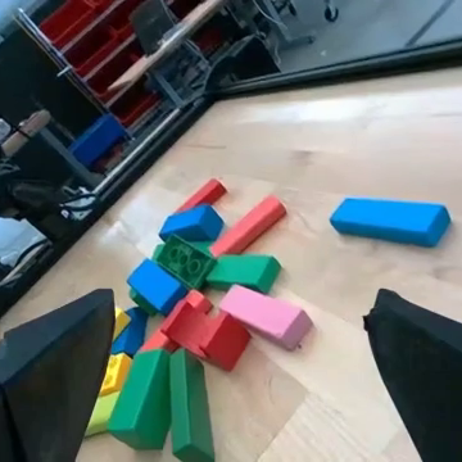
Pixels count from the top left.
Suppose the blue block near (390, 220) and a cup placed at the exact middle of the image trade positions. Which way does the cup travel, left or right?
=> Right.
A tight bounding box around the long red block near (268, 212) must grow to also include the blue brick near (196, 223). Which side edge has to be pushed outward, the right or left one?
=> Left.
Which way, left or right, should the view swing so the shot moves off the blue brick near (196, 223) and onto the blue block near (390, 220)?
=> Right.
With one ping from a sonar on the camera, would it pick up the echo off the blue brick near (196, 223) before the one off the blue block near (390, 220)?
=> No.
